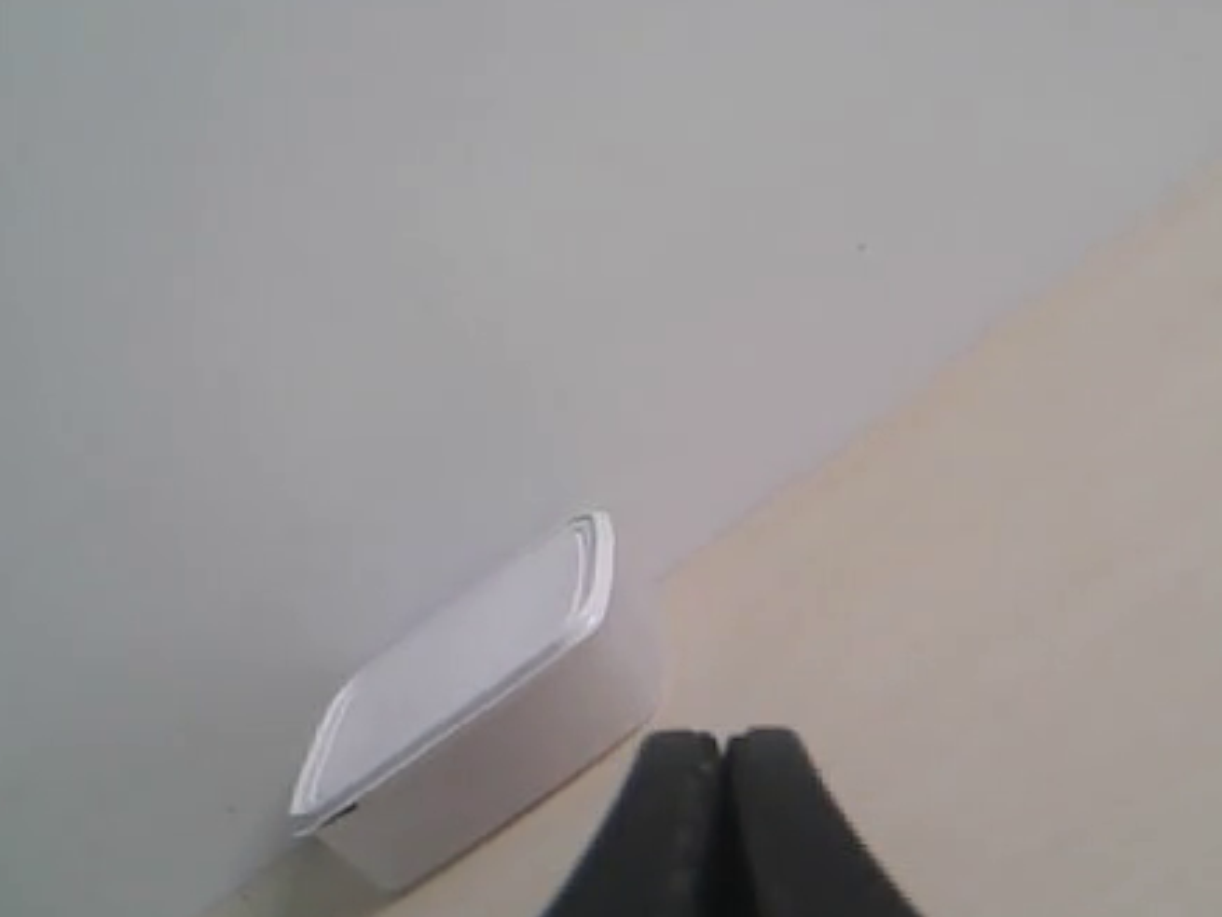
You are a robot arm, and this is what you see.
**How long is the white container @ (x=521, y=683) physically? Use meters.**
About 0.185 m

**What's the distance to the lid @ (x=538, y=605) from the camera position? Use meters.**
About 0.649 m

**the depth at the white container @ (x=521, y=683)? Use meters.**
About 0.599 m

